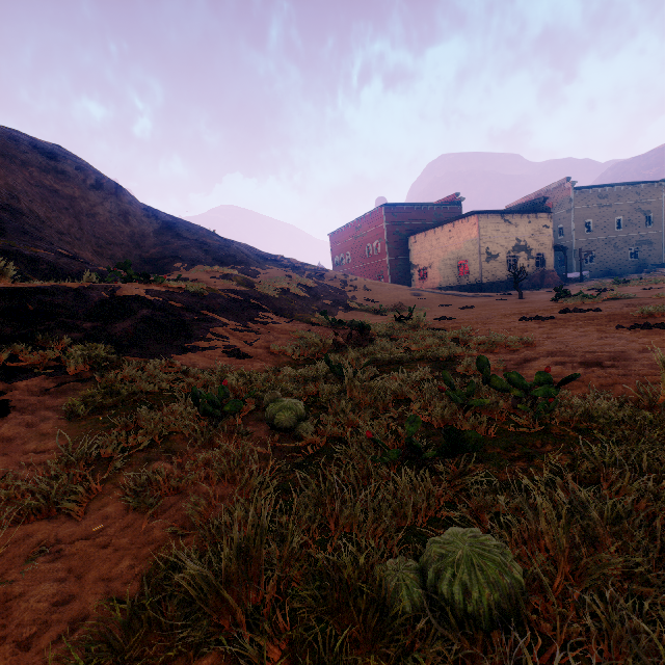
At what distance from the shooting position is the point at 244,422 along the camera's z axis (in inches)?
121

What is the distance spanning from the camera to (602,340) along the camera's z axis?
515cm

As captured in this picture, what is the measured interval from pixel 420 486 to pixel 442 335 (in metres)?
5.64

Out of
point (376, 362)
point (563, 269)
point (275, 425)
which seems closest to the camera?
point (275, 425)

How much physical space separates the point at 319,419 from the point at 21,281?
7.06m

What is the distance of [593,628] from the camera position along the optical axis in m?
0.97

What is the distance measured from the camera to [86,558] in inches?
60.9

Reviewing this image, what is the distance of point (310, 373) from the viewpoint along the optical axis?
4277mm

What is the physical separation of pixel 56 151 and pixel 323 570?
2179 centimetres

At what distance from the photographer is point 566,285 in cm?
2908

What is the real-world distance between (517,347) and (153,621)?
5359 millimetres

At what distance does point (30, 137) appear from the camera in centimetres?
1511

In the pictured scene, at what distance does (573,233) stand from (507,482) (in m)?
51.3

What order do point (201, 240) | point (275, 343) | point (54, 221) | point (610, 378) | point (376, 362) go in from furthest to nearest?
point (201, 240) > point (54, 221) > point (275, 343) > point (376, 362) > point (610, 378)

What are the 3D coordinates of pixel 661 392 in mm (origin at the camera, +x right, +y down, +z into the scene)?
(2590, 471, 2619)

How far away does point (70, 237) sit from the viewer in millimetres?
12695

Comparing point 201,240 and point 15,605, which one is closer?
point 15,605

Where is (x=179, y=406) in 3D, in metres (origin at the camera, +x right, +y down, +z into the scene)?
(-1.44, 0.70, 3.13)

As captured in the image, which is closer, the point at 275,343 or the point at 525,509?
the point at 525,509

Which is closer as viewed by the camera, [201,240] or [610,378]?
[610,378]

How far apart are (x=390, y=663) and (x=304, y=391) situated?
2.85 metres

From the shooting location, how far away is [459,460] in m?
2.09

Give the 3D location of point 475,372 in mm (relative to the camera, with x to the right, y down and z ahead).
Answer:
(1725, 483, 4016)
